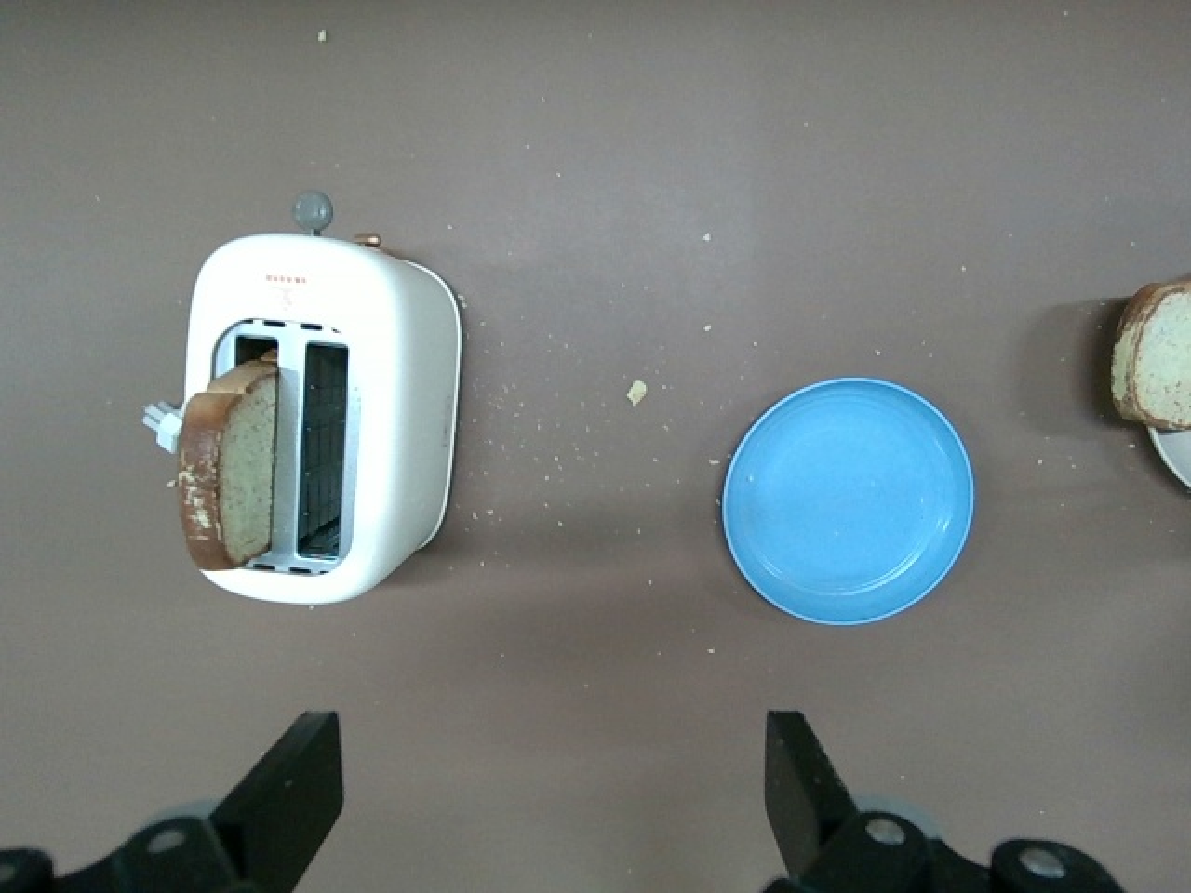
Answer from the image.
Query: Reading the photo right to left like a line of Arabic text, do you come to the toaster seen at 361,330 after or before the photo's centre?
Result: after
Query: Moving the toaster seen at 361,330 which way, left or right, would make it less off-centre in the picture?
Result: right
